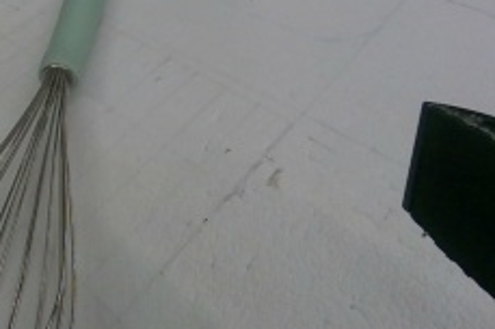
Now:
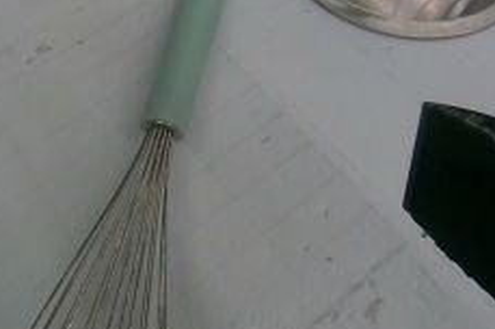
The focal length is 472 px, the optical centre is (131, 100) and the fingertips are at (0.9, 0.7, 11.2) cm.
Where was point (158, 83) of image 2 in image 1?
[52, 42]
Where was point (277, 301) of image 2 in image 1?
[186, 193]
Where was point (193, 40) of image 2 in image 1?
[79, 12]
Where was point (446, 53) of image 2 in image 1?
out of view
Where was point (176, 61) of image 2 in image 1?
[65, 28]
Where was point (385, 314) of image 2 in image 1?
[286, 180]
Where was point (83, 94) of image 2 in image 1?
out of view
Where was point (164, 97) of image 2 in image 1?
[57, 49]
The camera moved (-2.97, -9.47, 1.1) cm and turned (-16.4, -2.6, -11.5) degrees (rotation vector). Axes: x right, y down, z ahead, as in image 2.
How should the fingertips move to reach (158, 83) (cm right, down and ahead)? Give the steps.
Match in image 1: (52, 42)
Lens distortion: small
Corrected for the turn = (52, 42) rotated by (16.4, 2.6, 11.5) degrees = (97, -117)
Disparity in y = -117 - 83 = -200 px
Pixels from centre = -117 - 100 = -217 px
Depth = (focal length × move down - pixels from centre × move ahead) / disparity = (472 × (-9.47) - (-217) × 1.1) / (-200) = (-4469.84 - (-238.7)) / (-200) = -4231.14 / (-200) = 21.2 cm
Right of the camera = (x - centre x) × depth / focal length = (158 - 131) × 21.2 / 472 = 1.2 cm
Down from the camera = (y - centre y) × depth / focal length = (83 - 100) × 21.2 / 472 = -0.8 cm
From the fingertips = (right, down, depth) - fingertips = (1.2, -0.8, 21.2) - (0.9, 0.7, 11.2) = (0.3, -1.5, 10.0) cm
Between the fingers? no
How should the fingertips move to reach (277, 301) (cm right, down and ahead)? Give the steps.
Match in image 1: (186, 193)
Lens distortion: small
Corrected for the turn = (186, 193) rotated by (16.4, 2.6, 11.5) degrees = (201, 69)
Disparity in y = 69 - 301 = -232 px
Pixels from centre = 69 - 100 = -31 px
Depth = (focal length × move down - pixels from centre × move ahead) / disparity = (472 × (-9.47) - (-31) × 1.1) / (-232) = (-4469.84 - (-34.1)) / (-232) = -4435.74 / (-232) = 19.1 cm
Right of the camera = (x - centre x) × depth / focal length = (277 - 131) × 19.1 / 472 = 5.9 cm
Down from the camera = (y - centre y) × depth / focal length = (301 - 100) × 19.1 / 472 = 8.1 cm
From the fingertips = (right, down, depth) - fingertips = (5.9, 8.1, 19.1) - (0.9, 0.7, 11.2) = (5.0, 7.4, 7.9) cm
Between the fingers? no
